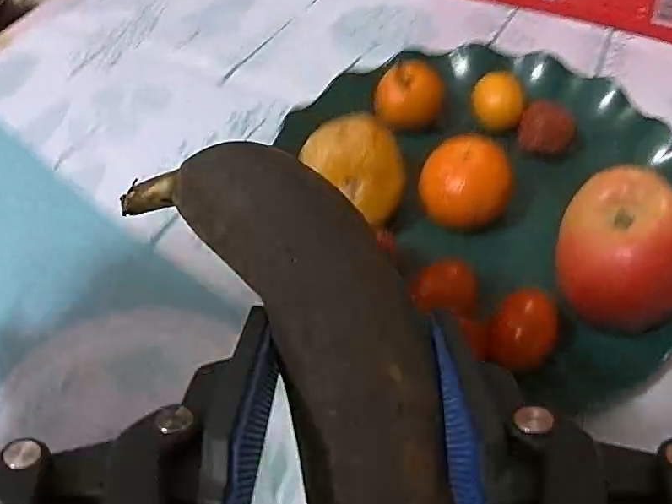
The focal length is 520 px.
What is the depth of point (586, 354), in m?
0.20
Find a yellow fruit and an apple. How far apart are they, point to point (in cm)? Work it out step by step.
Yellow fruit: pixel (351, 151), depth ≈ 23.8 cm
Apple: pixel (628, 243), depth ≈ 18.1 cm
Offset across the image ≈ 11.5 cm
Depth offset = 23.8 − 18.1 = 5.7 cm
Distance = √(offset across the image² + depth offset²) = √(11.5² + 5.7²) = 12.8 cm
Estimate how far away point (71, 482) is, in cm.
6.3
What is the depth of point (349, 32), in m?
0.40
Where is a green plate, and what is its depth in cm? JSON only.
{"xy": [595, 365], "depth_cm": 19.1}
